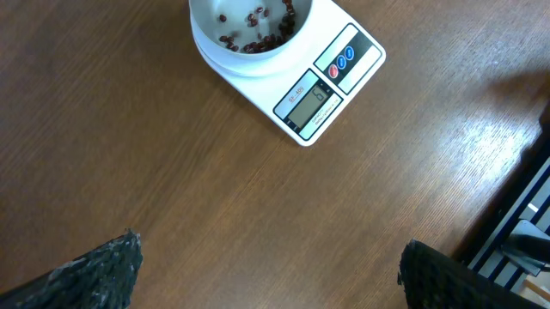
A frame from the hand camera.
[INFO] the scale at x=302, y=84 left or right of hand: right
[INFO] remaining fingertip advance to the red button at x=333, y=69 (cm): 26.8
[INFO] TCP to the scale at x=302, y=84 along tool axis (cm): 25.8
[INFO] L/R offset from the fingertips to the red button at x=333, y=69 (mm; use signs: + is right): 68
